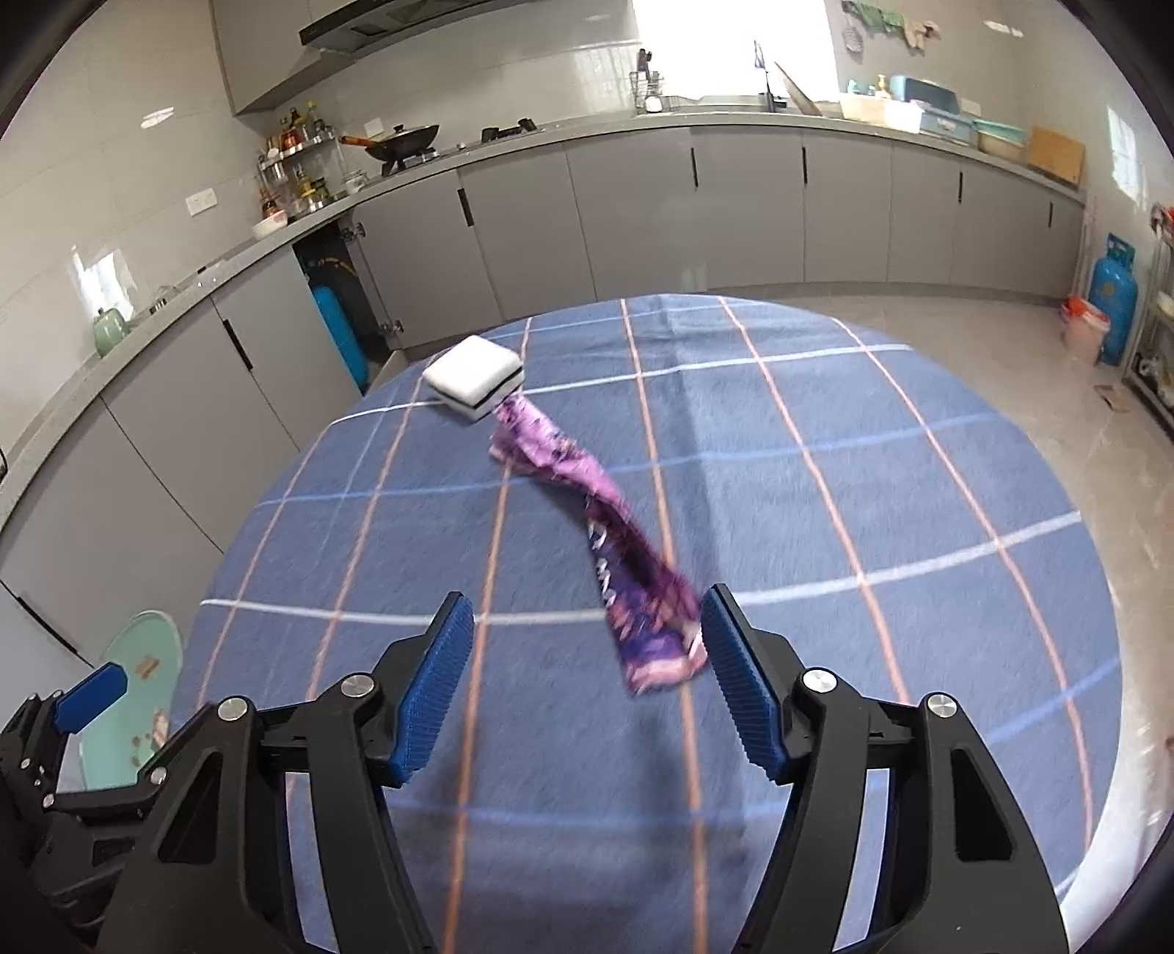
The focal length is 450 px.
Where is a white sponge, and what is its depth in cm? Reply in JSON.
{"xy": [478, 372], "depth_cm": 31.7}
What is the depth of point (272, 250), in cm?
91.5
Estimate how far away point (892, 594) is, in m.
0.166
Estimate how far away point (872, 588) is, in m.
0.171
